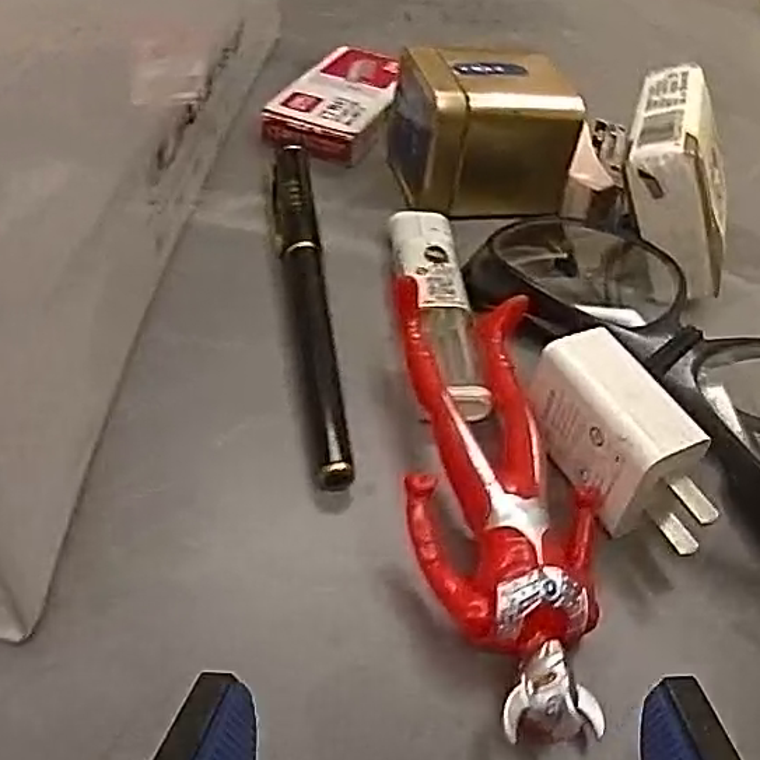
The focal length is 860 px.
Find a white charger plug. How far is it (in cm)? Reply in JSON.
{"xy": [616, 431], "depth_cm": 20.2}
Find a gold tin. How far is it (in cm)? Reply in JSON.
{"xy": [483, 130], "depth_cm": 26.3}
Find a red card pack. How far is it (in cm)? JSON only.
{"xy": [336, 88], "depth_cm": 31.9}
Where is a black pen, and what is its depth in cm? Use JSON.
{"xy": [315, 326], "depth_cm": 24.1}
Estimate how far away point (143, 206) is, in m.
0.21
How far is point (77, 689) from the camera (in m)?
0.17
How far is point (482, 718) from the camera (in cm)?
18.7
